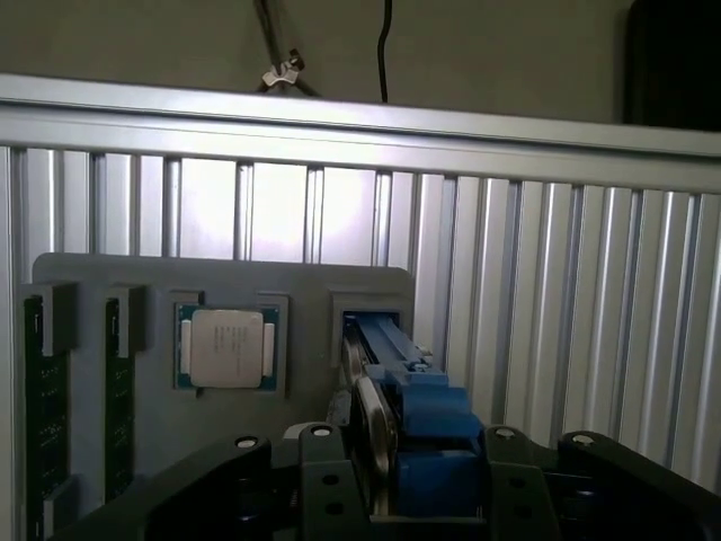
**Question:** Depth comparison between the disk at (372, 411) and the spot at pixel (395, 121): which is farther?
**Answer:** the spot at pixel (395, 121)

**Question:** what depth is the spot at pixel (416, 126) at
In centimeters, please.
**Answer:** ~25.7 cm

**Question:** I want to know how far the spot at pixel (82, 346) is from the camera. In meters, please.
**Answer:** ~0.240 m

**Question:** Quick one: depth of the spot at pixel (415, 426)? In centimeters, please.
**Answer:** ~11.5 cm

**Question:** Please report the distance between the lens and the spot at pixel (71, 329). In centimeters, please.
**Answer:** ~23.2 cm

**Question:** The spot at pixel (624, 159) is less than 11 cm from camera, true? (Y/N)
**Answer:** N

